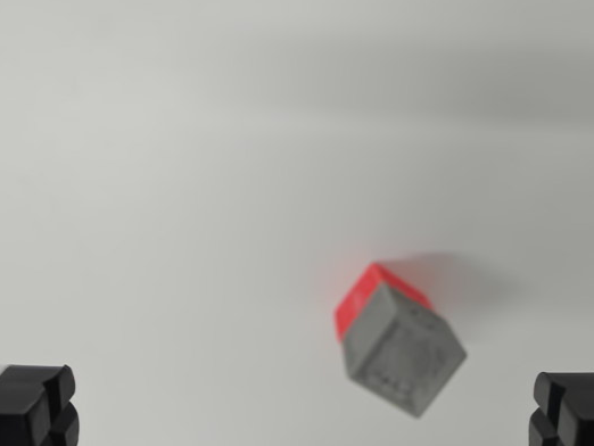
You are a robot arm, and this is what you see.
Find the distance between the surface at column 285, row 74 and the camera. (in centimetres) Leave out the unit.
41
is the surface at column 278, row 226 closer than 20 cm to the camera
no
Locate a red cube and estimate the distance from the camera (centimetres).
column 363, row 297, 42 cm
